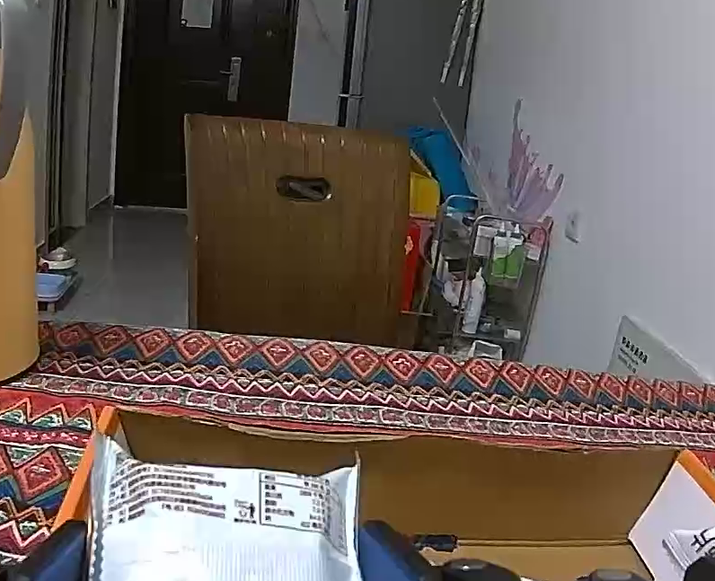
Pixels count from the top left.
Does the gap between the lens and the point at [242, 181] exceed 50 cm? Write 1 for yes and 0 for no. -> 1
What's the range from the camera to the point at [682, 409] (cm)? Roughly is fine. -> 61
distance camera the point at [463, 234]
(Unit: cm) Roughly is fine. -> 210
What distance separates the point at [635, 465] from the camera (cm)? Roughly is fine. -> 36
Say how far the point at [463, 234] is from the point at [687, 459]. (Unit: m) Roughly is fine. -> 1.77
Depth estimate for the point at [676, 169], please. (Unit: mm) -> 1396
